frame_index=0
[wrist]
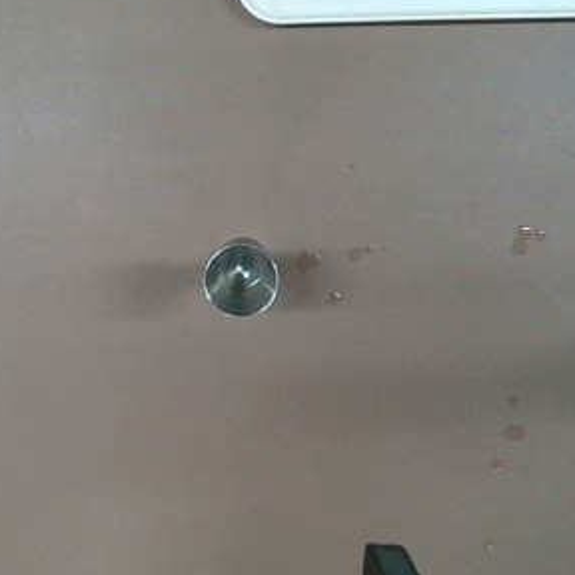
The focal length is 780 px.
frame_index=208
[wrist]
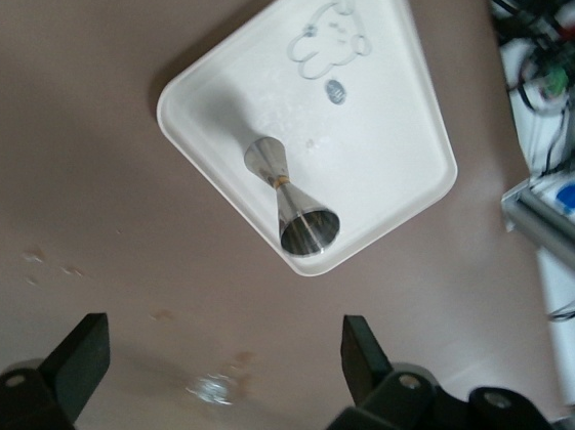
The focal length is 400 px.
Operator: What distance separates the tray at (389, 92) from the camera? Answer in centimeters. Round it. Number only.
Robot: 38
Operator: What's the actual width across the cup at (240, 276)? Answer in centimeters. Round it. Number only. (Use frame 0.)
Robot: 6
